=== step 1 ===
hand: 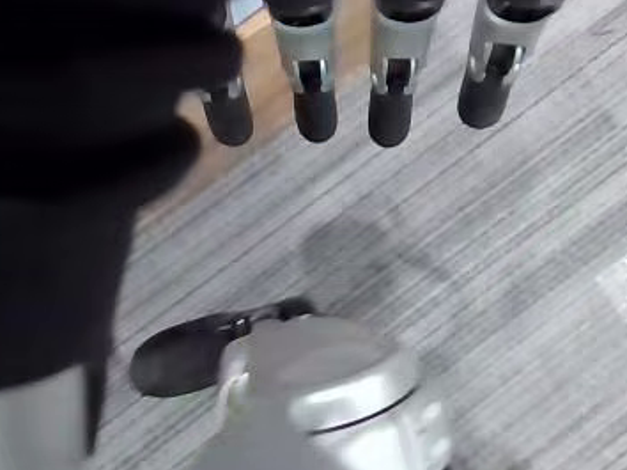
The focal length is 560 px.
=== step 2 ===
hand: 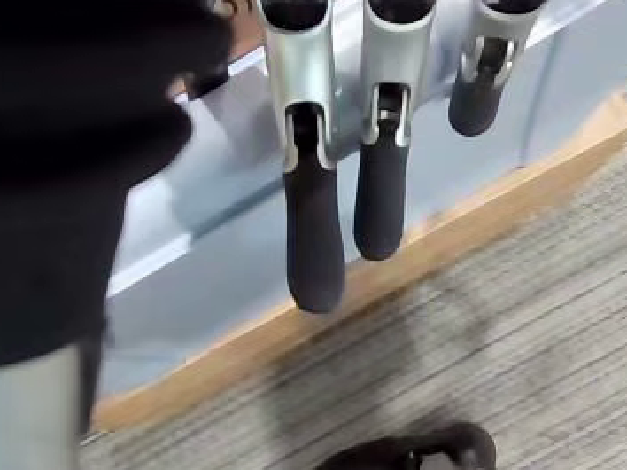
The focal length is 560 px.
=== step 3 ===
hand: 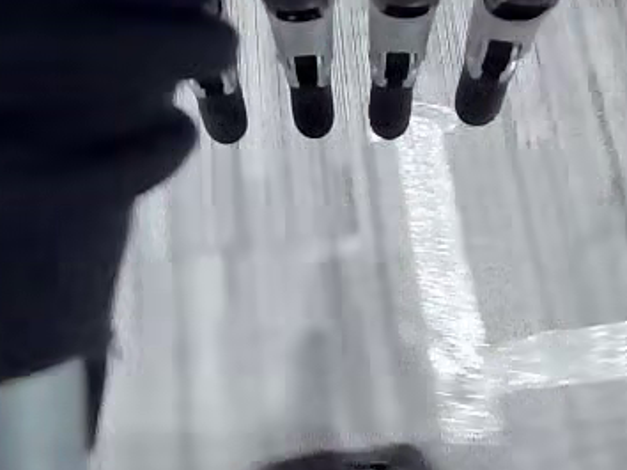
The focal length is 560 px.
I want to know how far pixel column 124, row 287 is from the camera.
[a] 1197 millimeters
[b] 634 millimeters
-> b
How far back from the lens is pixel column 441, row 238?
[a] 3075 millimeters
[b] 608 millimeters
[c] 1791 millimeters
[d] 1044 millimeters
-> b
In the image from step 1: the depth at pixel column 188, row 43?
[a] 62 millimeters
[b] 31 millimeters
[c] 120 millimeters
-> a
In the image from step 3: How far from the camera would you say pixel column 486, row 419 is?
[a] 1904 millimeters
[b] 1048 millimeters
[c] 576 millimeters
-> c
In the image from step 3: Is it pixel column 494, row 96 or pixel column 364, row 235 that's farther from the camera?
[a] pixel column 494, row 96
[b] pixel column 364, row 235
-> b
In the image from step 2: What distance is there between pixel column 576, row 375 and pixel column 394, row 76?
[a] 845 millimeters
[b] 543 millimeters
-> b
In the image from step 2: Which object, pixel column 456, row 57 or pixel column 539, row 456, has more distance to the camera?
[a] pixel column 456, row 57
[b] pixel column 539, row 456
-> b
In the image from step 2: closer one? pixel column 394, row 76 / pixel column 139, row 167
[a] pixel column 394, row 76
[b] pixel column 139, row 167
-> b
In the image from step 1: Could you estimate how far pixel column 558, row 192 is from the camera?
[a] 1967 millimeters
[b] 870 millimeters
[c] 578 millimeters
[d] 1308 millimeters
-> c
